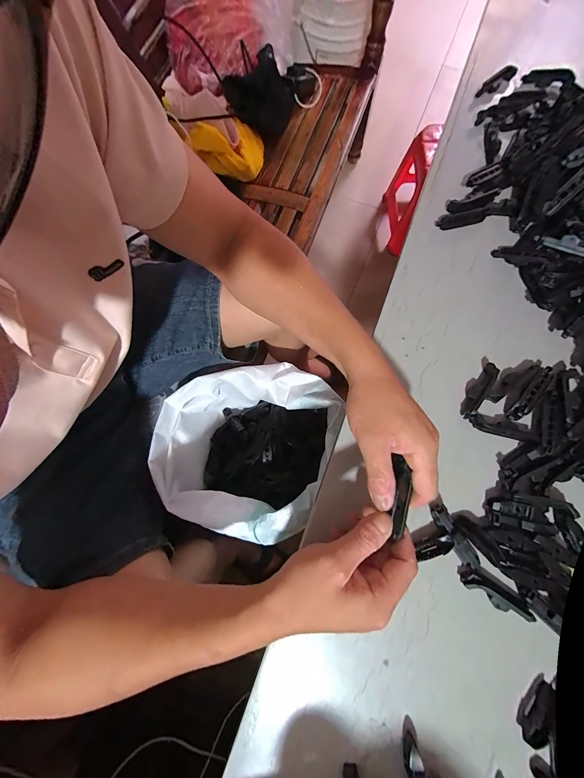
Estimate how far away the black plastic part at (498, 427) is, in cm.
32.2
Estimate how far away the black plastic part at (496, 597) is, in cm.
28.2
